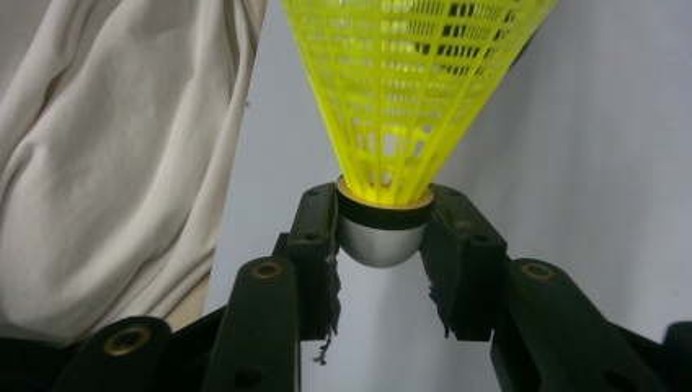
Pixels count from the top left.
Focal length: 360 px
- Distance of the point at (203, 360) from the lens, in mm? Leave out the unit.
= 62
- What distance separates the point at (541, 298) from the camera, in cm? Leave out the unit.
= 6.2
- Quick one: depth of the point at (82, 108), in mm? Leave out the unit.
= 201
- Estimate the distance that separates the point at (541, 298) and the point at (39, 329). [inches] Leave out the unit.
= 11.3
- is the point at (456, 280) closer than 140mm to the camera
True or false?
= true
